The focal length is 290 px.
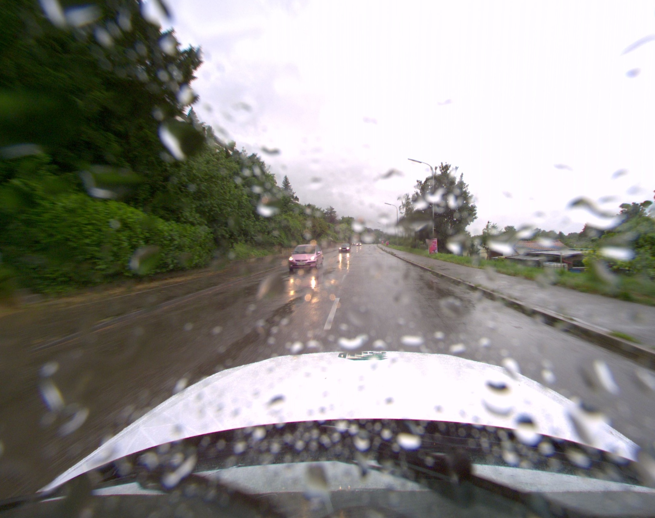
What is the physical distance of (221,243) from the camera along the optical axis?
658 inches

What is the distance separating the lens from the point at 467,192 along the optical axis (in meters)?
40.0

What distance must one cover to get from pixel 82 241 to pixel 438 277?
12764mm

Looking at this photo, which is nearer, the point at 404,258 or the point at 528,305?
the point at 528,305

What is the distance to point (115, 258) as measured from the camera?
34.1 ft

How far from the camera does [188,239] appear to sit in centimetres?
1379

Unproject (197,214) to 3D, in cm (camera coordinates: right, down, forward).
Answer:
(-615, -213, 1484)

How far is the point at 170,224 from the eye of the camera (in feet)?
42.0

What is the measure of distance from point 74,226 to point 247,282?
573 centimetres

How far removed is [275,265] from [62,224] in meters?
12.7

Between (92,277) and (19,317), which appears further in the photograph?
(92,277)

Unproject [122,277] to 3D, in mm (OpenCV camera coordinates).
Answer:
(-7235, 618, 11474)

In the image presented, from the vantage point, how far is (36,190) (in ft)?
29.1

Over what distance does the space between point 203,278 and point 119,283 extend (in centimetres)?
308

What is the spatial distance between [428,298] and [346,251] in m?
37.7

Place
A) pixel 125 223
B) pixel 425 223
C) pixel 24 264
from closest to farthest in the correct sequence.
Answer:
1. pixel 24 264
2. pixel 125 223
3. pixel 425 223

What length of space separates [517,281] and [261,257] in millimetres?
20247

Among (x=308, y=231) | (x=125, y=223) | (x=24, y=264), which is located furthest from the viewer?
(x=308, y=231)

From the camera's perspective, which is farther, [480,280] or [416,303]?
[480,280]

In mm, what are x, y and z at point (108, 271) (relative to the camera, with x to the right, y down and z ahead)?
(-6994, 367, 10400)

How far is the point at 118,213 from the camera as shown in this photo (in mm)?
10378

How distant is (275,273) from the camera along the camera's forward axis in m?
16.4

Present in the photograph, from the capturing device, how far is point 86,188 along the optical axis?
389 inches
